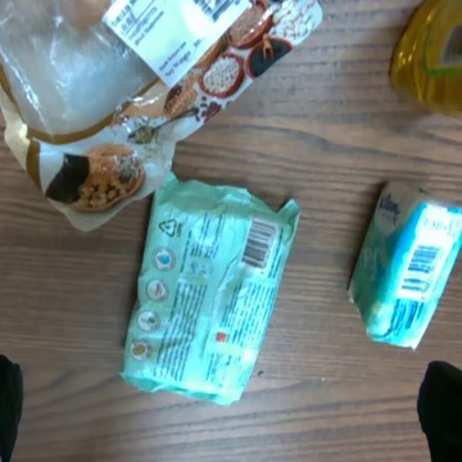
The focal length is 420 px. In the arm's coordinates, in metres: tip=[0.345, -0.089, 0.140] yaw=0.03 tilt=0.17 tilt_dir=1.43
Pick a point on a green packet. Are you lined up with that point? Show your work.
Green packet: at (220, 239)
Spot straight below the gripper: (208, 228)
Gap right in the picture ≈ 0.006 m
Gap up in the picture ≈ -0.006 m
Picture right, in the arm's axes = (cos(yaw), sin(yaw)) = (cos(0.03), sin(0.03)) = (1.000, 0.030)
Picture up, in the arm's axes = (-sin(yaw), cos(yaw)) = (-0.030, 1.000)
Move = gap right * picture right + gap up * picture up = 0.006 * (1.000, 0.030) + (-0.006) * (-0.030, 1.000) = (0.006, -0.006) m
Target = tip + move = (0.345, -0.089) + (0.006, -0.006) = (0.351, -0.095) m
Length of the move = sqrt(0.006^2 + (-0.006)^2) = 0.008 m
Lined up (within 0.02 m)? 0.008 < 0.02, so yes
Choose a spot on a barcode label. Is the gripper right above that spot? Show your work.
Barcode label: at (262, 236)
Spot straight below the gripper: (208, 228)
Gap right in the picture ≈ 0.028 m
Gap up in the picture ≈ -0.005 m
Picture right, in the arm's axes = (cos(yaw), sin(yaw)) = (cos(0.03), sin(0.03)) = (1.000, 0.030)
Picture up, in the arm's axes = (-sin(yaw), cos(yaw)) = (-0.030, 1.000)
Move = gap right * picture right + gap up * picture up = 0.028 * (1.000, 0.030) + (-0.005) * (-0.030, 1.000) = (0.028, -0.004) m
Target = tip + move = (0.345, -0.089) + (0.028, -0.004) = (0.373, -0.093) m
Length of the move = sqrt(0.028^2 + (-0.004)^2) = 0.028 m
Lined up (within 0.02 m)? 0.028 >= 0.02, so no
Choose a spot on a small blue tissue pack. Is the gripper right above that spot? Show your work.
Small blue tissue pack: at (419, 225)
Spot straight below the gripper: (208, 228)
Gap right in the picture ≈ 0.094 m
Gap up in the picture ≈ 0.010 m
Picture right, in the arm's axes = (cos(yaw), sin(yaw)) = (cos(0.03), sin(0.03)) = (1.000, 0.030)
Picture up, in the arm's axes = (-sin(yaw), cos(yaw)) = (-0.030, 1.000)
Move = gap right * picture right + gap up * picture up = 0.094 * (1.000, 0.030) + 0.010 * (-0.030, 1.000) = (0.094, 0.013) m
Target = tip + move = (0.345, -0.089) + (0.094, 0.013) = (0.439, -0.076) m
Length of the move = sqrt(0.094^2 + 0.013^2) = 0.095 m
Lined up (within 0.02 m)? 0.095 >= 0.02, so no
